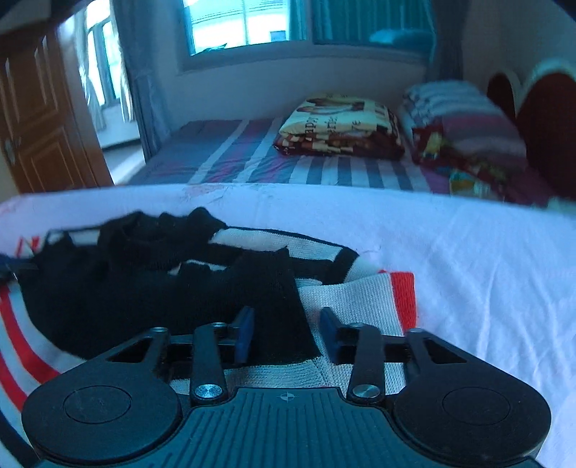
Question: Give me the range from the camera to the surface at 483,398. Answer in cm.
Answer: 4.6 centimetres.

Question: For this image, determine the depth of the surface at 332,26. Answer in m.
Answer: 1.152 metres.

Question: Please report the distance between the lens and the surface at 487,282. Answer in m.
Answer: 0.200 metres.

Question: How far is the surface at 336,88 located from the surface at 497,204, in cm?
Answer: 136.3 centimetres.

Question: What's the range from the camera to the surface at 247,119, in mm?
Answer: 1478 millimetres.

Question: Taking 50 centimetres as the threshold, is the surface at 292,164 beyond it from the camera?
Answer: Yes.

